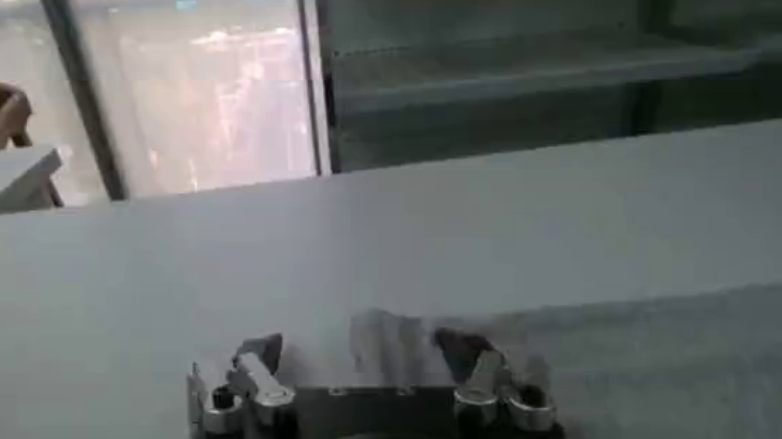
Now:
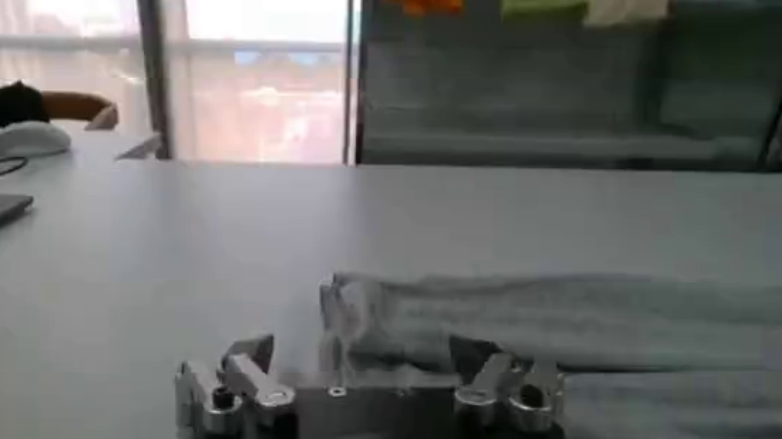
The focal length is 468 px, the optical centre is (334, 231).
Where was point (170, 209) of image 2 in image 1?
[31, 354]
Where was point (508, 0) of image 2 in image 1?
out of view
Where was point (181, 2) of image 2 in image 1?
out of view
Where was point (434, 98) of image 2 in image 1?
[407, 33]
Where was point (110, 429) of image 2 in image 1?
out of view
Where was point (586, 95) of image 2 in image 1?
[584, 7]
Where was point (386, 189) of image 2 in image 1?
[399, 230]
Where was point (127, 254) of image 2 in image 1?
out of view
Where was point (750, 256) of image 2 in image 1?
out of view
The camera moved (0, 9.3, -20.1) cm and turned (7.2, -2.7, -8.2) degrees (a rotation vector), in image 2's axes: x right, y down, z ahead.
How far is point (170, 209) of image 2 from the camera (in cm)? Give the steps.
In image 1: (31, 354)
Lens distortion: small
Without the rotation = (31, 354) rotated by (-7.2, 2.7, 8.2) degrees = (33, 370)
Disparity in y = 370 - 209 = 161 px
Pixels from centre = 370 - 231 = 139 px
Depth = (focal length · move down - pixels from centre · move ahead) / disparity = (468 · 9.3 - 139 · (-20.1)) / 161 = (4352.4 - (-2793.9)) / 161 = 7146.3 / 161 = 44.4 cm
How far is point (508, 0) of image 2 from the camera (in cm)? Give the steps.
In image 1: out of view, so can't triangulate
Depth ≈ 102.0 cm
